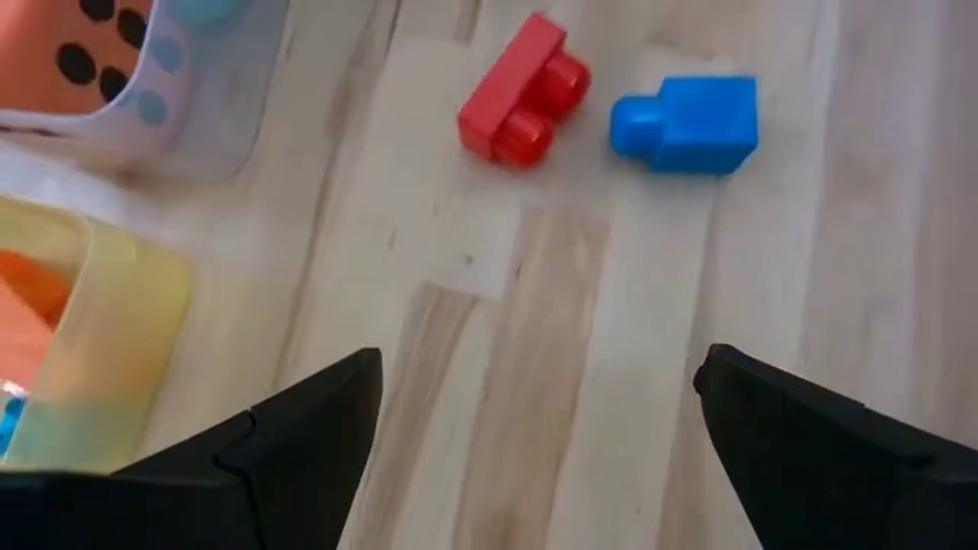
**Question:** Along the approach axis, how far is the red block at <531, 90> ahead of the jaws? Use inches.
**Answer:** Still 5.6 inches.

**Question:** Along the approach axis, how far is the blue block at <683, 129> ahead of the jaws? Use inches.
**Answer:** Still 4.7 inches.

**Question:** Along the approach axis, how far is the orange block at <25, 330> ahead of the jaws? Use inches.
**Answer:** Still 4.1 inches.

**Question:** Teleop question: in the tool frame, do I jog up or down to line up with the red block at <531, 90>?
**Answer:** In gripper coordinates, the vertical direction toward the red block at <531, 90> is up.

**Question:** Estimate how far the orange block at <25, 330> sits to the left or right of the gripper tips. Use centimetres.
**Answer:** 22.3 centimetres to the left to line up with the orange block at <25, 330>.

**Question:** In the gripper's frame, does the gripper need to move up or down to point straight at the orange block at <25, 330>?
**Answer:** In the tool frame, pointing straight at the orange block at <25, 330> requires the gripper to move down.

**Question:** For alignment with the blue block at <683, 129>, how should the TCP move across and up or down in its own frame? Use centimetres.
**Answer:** The in-plane displacement from the gripper axis to the blue block at <683, 129> amounts to 6.9 centimetres to the right and 4.4 centimetres up.

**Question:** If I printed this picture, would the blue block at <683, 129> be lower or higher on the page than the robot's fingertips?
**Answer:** The blue block at <683, 129> is higher in the picture.

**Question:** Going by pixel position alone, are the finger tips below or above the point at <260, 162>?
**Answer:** The finger tips appear below the point at <260, 162> in the image.

